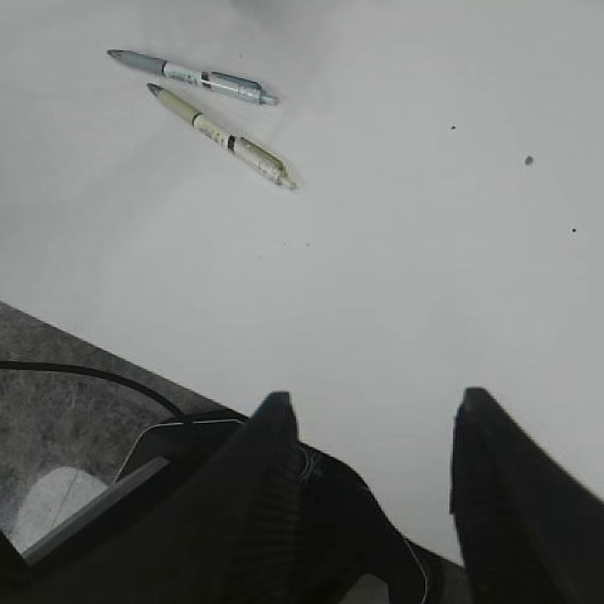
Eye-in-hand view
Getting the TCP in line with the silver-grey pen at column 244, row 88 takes 9 centimeters left and 1 centimeter up.
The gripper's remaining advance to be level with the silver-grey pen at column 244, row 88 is 39 centimeters.
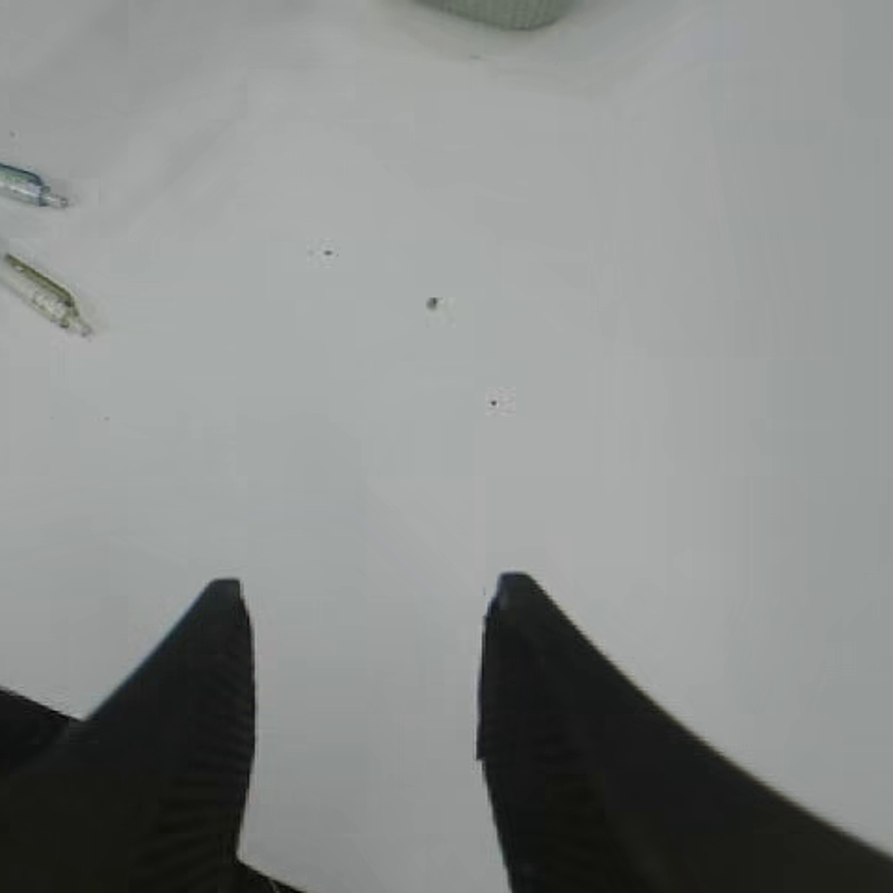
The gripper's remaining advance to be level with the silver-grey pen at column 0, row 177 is 37 centimeters.
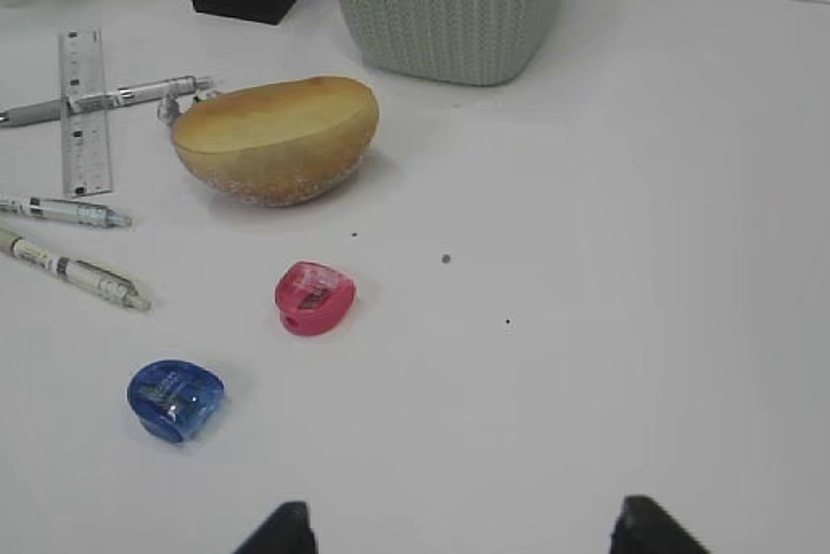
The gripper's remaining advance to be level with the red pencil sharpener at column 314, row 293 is 30 centimeters.
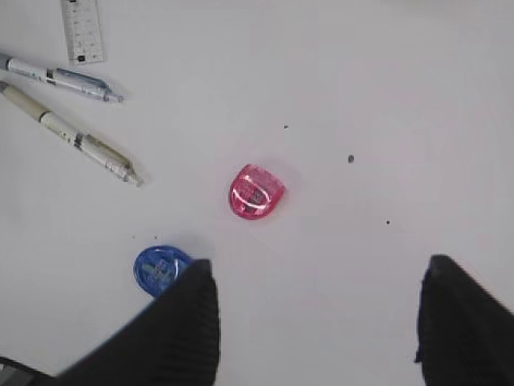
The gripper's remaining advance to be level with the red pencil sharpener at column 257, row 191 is 26 centimeters.
